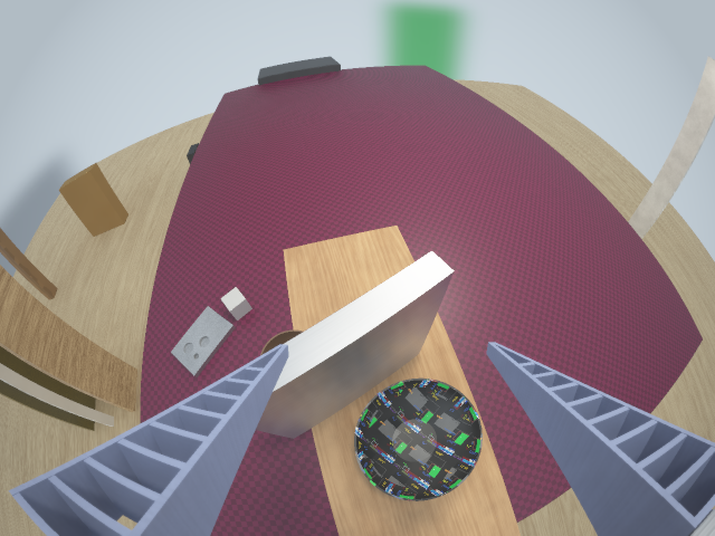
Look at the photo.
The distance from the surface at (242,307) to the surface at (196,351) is 11 centimetres.
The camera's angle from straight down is 37°.
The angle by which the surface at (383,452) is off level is 36°.
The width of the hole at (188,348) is 2 centimetres.
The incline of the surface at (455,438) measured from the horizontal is 39°.
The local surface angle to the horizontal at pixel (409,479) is 40°.
